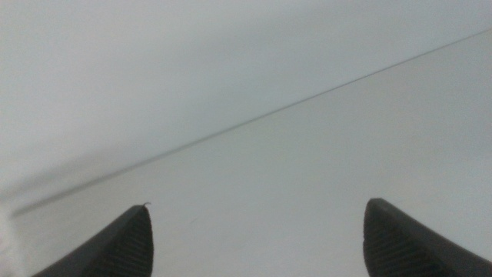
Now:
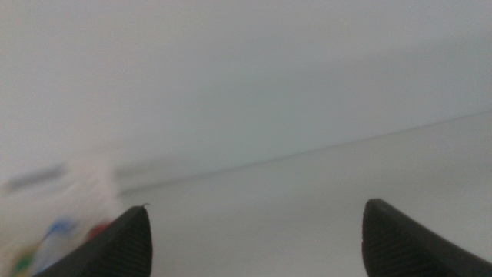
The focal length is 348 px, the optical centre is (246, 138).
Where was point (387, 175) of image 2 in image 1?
[382, 138]
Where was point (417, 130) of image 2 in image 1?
[411, 69]
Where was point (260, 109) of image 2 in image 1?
[232, 71]
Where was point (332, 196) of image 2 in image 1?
[323, 174]
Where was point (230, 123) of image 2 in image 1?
[193, 93]
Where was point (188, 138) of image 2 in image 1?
[141, 118]
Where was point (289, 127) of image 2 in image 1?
[267, 84]
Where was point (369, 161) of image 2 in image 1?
[360, 119]
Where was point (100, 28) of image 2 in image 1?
out of view
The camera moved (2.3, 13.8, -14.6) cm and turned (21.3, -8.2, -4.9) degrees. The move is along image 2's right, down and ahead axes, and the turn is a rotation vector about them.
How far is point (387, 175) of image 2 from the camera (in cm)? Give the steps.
In image 1: (382, 138)
Lens distortion: small
With the camera's turn undone = (382, 138) rotated by (-21.3, 8.2, 4.9) degrees = (452, 296)
Parallax in y = 296 - 175 = 121 px
Pixels from centre = 296 - 138 = 158 px
Depth = (focal length * move down - pixels from centre * move ahead) / parallax = (348 * 13.8 - 158 * (-14.6)) / 121 = (4802.4 - (-2306.8)) / 121 = 7109.2 / 121 = 58.8 cm
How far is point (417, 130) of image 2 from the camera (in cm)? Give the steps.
In image 1: (411, 69)
Lens distortion: small
With the camera's turn undone = (411, 69) rotated by (-21.3, 8.2, 4.9) degrees = (478, 218)
Parallax in y = 218 - 130 = 88 px
Pixels from centre = 218 - 138 = 80 px
Depth = (focal length * move down - pixels from centre * move ahead) / parallax = (348 * 13.8 - 80 * (-14.6)) / 88 = (4802.4 - (-1168)) / 88 = 5970.4 / 88 = 67.8 cm
